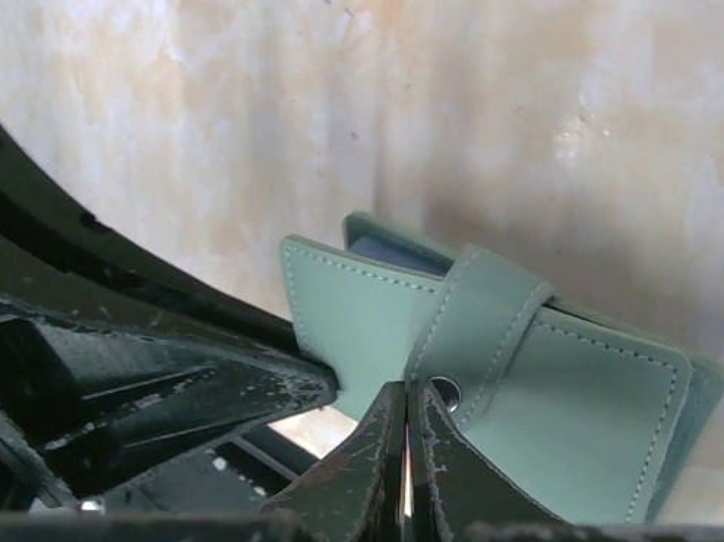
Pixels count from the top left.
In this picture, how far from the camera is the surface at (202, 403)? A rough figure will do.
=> About 18cm from the camera.
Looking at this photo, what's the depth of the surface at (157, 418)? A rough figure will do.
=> It's 18cm away.
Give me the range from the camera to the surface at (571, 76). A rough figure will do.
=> I'd say 16cm.
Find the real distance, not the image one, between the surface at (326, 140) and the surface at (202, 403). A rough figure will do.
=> roughly 10cm
